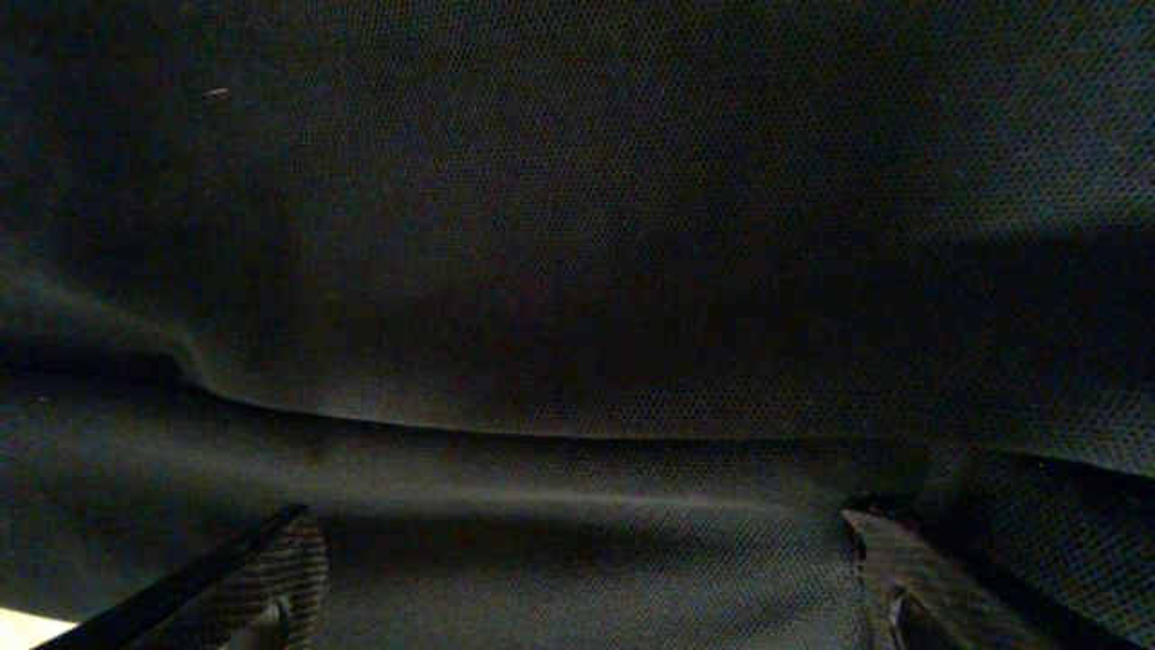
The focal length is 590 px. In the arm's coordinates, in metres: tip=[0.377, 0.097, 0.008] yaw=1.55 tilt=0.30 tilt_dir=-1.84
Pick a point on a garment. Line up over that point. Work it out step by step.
Garment: at (574, 286)
Spot straight below the gripper: (588, 498)
Gap right in the image: about -0.005 m
Gap up in the image: about 0.037 m
Image right, in the arm's axes = (cos(yaw), sin(yaw)) = (cos(1.55), sin(1.55)) = (0.021, 1.000)
Image up, in the arm's axes = (-sin(yaw), cos(yaw)) = (-1.000, 0.021)
Move = gap right * image right + gap up * image up = -0.005 * (0.021, 1.000) + 0.037 * (-1.000, 0.021) = (-0.037, -0.004) m
New position = tip + move = (0.377, 0.097) + (-0.037, -0.004) = (0.340, 0.093) m
Distance to move = sqrt((-0.037)^2 + (-0.004)^2) = 0.037 m
Lined up before moving (within 0.02 m)? 0.037 >= 0.02, so no
